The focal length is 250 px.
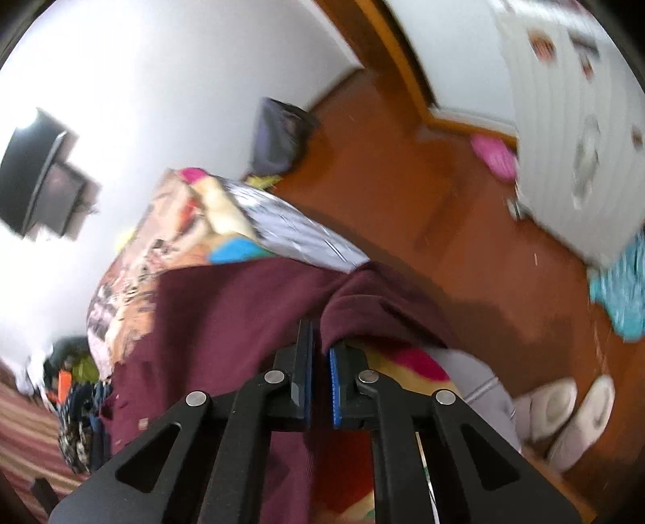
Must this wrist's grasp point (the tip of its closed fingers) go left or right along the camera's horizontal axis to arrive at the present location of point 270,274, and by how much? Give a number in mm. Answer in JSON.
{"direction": "left", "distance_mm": 43}

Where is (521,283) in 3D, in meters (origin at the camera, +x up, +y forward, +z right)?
(-0.041, 0.488, 0.543)

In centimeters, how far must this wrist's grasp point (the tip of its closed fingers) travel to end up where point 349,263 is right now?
33.4

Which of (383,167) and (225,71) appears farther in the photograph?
(225,71)

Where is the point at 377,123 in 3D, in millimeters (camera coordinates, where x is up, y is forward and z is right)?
(728, 1075, 315)

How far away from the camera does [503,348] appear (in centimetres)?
46.2

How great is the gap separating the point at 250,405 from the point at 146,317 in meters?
0.33

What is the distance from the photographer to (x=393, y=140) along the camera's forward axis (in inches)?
37.91

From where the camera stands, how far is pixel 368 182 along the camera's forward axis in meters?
0.94

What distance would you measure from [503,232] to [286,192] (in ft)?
3.32

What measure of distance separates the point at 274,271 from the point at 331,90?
1864mm

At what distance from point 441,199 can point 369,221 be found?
270mm

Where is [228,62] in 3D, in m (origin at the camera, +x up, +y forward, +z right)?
(1.243, 1.052, -0.520)

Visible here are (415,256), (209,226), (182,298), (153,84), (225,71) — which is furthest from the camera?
(225,71)

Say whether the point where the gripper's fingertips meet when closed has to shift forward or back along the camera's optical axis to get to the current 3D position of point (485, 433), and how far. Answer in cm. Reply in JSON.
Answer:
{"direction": "back", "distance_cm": 8.4}

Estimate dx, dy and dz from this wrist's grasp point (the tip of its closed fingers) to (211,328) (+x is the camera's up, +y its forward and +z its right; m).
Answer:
(-0.016, 0.070, -0.091)

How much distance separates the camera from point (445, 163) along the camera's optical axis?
2.496ft

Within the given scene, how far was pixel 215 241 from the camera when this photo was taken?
13.68 inches

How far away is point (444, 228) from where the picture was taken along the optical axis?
0.69 m

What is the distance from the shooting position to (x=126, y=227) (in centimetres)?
121.5

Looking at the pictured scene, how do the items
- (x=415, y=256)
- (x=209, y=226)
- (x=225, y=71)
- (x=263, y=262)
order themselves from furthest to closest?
(x=225, y=71) → (x=415, y=256) → (x=209, y=226) → (x=263, y=262)

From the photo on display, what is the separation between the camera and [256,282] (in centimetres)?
22.8

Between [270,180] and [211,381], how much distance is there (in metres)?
1.33

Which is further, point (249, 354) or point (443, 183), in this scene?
point (443, 183)

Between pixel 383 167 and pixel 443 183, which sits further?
pixel 383 167

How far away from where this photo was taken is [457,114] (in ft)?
2.27

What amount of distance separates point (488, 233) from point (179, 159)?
1.57 meters
